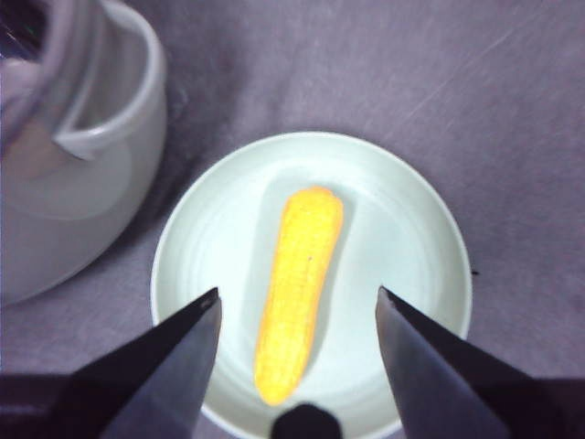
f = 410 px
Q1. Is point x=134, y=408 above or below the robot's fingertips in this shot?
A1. below

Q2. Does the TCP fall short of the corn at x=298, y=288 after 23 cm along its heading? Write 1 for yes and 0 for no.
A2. 0

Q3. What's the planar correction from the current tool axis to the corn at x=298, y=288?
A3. 0.1 cm left, 5.4 cm down

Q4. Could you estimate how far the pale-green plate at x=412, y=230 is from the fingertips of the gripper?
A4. 16.5 cm

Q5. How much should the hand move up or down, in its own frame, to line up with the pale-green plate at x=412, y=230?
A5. 3.6 cm down

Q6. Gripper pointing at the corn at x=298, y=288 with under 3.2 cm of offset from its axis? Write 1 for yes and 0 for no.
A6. 0

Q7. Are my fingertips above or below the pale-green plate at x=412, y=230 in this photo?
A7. below

